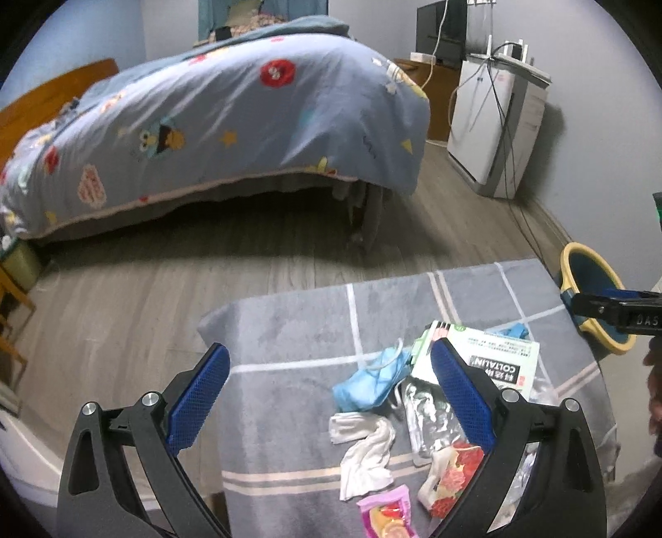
I'd like the distance from the camera to the point at (408, 448).
~19.8 centimetres.
I'd like the distance from the camera to the point at (358, 272).
~64.5 centimetres.
I'd like the distance from the camera to the point at (248, 104).
~44.7 centimetres.
I'd like the distance from the camera to the point at (195, 103).
~42.8 centimetres.
I'd like the distance from the camera to the point at (433, 143).
~131.4 centimetres.
I'd like the distance from the camera to the point at (256, 67).
~40.2 centimetres.
Tell me the distance between the point at (408, 448) and the point at (289, 303).
~21.4 centimetres.
